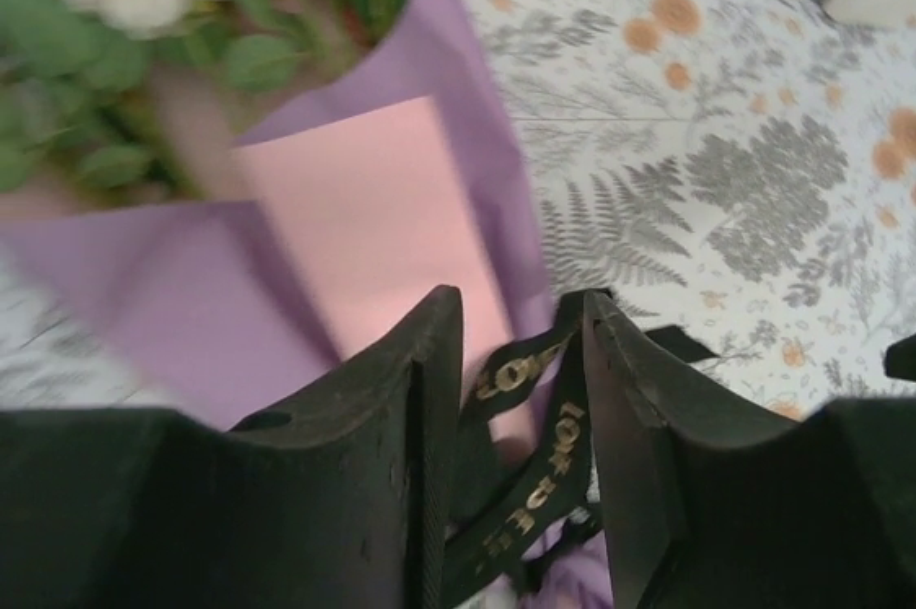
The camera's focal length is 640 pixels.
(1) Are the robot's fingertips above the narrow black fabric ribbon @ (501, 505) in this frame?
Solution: yes
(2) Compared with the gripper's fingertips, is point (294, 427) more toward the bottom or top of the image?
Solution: bottom
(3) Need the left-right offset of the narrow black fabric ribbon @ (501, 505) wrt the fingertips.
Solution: left 0.007 meters
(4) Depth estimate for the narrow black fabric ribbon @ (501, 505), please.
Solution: 0.260 meters
